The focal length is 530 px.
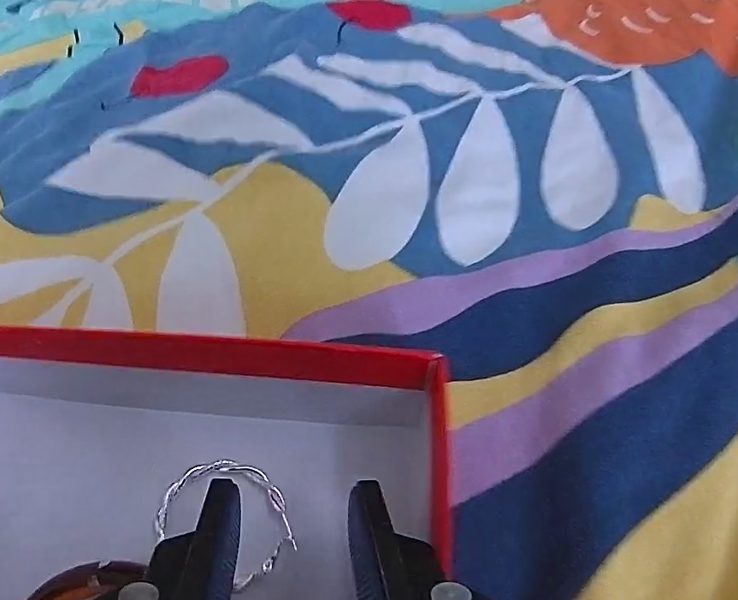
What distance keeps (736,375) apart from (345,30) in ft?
0.95

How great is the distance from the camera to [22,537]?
124mm

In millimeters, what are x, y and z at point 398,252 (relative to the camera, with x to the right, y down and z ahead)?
(11, -17, 186)

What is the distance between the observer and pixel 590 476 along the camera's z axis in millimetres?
130

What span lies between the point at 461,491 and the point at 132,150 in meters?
0.20

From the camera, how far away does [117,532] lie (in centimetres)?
12.9

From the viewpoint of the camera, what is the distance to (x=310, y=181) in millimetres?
207

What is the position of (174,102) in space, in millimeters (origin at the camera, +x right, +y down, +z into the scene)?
(-102, -112, 262)

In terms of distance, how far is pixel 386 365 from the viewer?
0.13 m

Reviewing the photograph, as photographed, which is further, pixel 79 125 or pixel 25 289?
pixel 79 125

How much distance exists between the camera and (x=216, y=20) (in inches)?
13.18

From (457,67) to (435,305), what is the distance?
6.91 inches

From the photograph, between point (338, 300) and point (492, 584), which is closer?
point (492, 584)

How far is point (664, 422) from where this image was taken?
13.8cm

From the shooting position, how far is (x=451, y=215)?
0.20 m

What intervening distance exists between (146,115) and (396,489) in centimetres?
22.9

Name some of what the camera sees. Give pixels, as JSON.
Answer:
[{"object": "twisted silver bangle", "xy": [277, 494]}]
